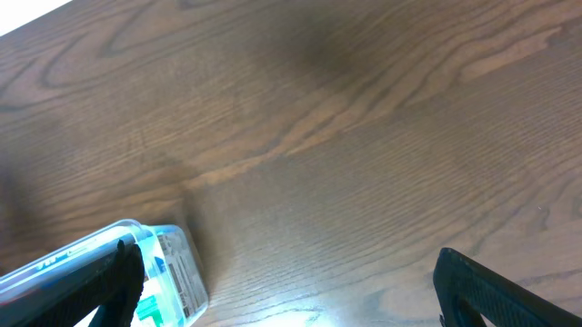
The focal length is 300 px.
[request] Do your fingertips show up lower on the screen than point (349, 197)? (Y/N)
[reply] Y.
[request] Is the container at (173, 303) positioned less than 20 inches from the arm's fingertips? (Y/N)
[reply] Y.
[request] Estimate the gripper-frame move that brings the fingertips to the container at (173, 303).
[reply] 4.5 inches left, 6.8 inches down, 5.1 inches forward.
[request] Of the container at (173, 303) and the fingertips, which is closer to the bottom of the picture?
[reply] The container at (173, 303).
